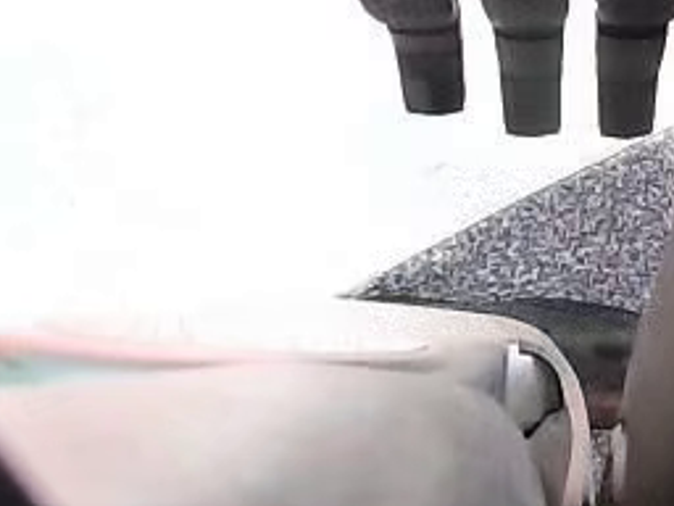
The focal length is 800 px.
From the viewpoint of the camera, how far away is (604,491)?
10.1 cm

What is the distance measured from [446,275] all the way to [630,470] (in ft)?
1.433

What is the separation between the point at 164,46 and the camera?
576 millimetres

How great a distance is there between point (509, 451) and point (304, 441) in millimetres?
32

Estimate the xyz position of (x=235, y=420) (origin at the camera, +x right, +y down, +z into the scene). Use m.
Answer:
(-0.012, 0.022, 0.118)

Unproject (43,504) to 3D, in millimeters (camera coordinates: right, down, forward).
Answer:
(-30, 27, 104)

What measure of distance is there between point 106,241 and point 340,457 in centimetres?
48.6

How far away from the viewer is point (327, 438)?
0.112 meters

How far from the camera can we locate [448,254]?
52.3 cm

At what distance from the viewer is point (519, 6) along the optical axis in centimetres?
13.5

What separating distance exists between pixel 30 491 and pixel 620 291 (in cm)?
43.3

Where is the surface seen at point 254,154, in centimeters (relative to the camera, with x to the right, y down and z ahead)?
(-5.1, -6.5, 55.8)

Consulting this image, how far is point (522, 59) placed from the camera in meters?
0.161

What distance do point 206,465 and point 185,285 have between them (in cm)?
45.7

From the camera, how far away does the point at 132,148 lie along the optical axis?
0.574m

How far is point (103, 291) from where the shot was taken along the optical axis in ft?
1.873

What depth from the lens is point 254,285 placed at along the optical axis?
55.1cm

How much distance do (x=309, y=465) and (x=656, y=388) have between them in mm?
46
